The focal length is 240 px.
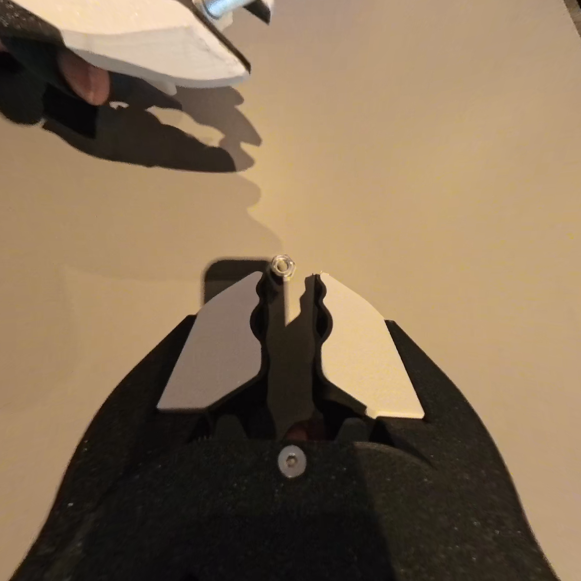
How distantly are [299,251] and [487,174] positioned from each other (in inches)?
5.88

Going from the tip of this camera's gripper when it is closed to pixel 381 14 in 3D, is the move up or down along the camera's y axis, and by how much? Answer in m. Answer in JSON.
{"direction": "up", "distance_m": 0.211}

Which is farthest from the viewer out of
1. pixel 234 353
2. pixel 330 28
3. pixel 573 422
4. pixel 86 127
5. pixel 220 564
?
pixel 330 28

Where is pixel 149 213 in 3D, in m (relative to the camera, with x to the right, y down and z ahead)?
(-0.087, -0.047, 0.150)

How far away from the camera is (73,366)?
130 mm

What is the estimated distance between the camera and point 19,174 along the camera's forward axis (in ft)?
0.484

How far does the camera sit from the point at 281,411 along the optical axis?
0.440 feet

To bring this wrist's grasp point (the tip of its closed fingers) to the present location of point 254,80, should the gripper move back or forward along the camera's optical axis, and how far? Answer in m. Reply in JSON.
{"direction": "forward", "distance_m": 0.031}

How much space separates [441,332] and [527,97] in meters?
0.205

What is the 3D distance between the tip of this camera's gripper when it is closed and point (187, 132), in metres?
0.118

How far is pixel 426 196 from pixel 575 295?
0.117m

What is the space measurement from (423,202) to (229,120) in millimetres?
144

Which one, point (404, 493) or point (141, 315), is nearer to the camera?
point (404, 493)

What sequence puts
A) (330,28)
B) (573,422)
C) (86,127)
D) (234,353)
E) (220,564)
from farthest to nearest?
1. (330,28)
2. (573,422)
3. (86,127)
4. (234,353)
5. (220,564)

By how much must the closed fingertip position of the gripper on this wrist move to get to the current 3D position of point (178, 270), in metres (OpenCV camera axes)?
(-0.066, -0.001, 0.001)

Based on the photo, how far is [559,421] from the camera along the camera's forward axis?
14.5 centimetres

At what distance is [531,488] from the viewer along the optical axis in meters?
0.136

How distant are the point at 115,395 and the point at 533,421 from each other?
0.211 meters

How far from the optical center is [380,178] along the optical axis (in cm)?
16.7

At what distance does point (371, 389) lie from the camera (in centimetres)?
6.6

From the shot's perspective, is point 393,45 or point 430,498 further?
point 393,45

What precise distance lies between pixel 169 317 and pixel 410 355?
0.405ft

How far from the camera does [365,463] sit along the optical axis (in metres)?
0.048

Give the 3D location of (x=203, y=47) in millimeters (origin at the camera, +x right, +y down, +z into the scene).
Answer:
(-29, -80, 80)

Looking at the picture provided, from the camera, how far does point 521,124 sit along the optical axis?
0.185m

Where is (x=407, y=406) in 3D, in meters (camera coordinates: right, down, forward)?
(0.030, 0.030, 0.062)

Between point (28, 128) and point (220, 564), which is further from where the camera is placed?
point (28, 128)
